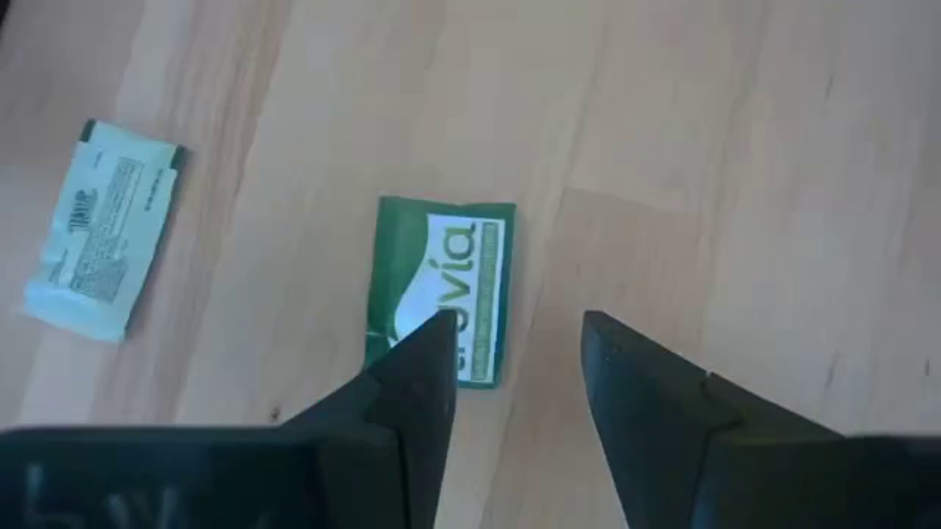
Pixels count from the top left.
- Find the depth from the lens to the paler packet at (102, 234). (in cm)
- about 14.2 centimeters
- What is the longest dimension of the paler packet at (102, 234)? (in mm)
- about 61 millimeters
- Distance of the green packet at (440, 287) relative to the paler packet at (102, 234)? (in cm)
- about 10.4 centimeters
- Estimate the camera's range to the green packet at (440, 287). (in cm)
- about 13.4 centimeters
